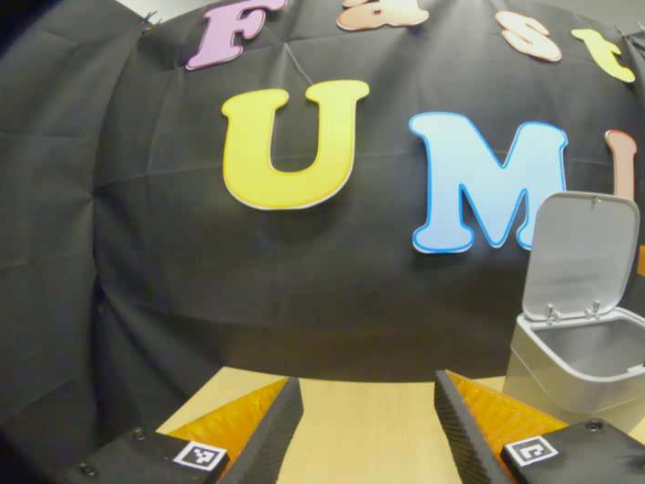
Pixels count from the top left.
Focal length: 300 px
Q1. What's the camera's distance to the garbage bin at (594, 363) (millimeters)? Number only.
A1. 265

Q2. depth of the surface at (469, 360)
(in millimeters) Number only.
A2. 533

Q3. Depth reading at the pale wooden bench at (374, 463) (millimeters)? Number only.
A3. 336

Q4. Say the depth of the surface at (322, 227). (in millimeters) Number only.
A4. 573

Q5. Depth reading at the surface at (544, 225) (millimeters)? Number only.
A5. 274

